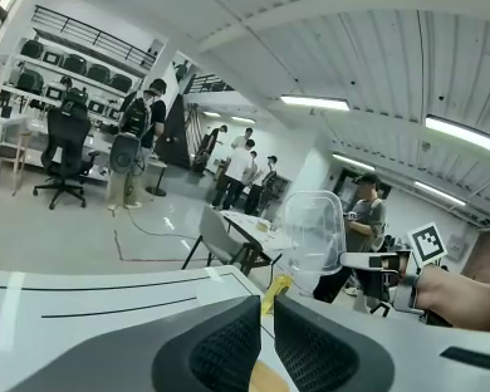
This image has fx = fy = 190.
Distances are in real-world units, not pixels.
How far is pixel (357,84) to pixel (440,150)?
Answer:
Approx. 1.96 m
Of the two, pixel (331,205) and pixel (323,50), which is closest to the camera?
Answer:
Pixel (331,205)
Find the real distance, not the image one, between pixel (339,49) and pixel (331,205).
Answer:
Approx. 2.58 m
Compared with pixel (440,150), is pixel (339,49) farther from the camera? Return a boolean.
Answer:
False
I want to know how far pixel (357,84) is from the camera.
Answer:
Approx. 2.32 m
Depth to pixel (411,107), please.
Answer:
Approx. 2.00 m
